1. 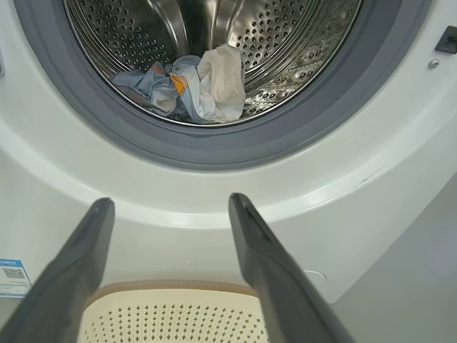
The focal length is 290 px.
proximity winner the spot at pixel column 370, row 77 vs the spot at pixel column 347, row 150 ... The spot at pixel column 370, row 77
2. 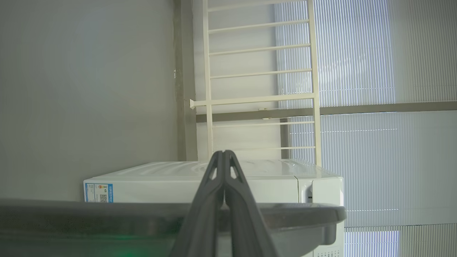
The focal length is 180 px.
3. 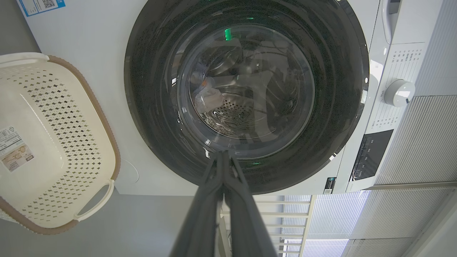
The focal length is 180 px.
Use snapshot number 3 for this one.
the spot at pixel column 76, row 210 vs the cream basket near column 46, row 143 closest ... The spot at pixel column 76, row 210
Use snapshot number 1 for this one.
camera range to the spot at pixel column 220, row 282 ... 38.6cm
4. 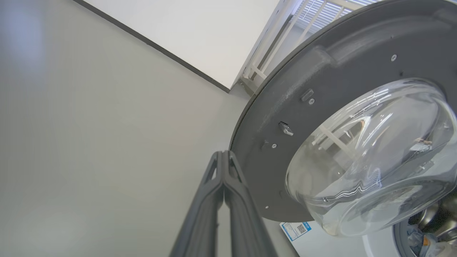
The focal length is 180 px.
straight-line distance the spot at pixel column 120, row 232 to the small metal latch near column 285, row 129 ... 46.3cm
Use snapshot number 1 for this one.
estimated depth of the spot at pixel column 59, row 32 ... 18.4cm
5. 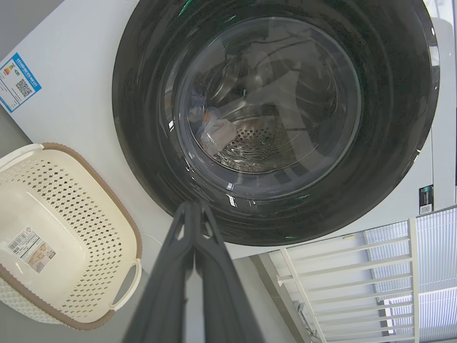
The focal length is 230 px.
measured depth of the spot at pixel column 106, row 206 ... 43.4cm
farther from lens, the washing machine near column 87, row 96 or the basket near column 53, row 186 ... The basket
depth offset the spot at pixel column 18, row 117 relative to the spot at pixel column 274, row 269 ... -117.4cm
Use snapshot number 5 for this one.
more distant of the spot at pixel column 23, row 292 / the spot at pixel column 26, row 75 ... The spot at pixel column 26, row 75
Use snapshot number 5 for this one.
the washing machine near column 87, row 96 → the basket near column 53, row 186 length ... 19.2cm
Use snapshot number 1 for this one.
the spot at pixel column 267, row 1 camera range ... 47.3cm
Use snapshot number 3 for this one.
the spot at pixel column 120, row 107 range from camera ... 38.1cm
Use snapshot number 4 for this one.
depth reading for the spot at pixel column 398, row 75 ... 17.4cm
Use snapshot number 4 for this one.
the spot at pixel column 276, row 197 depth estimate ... 27.6cm
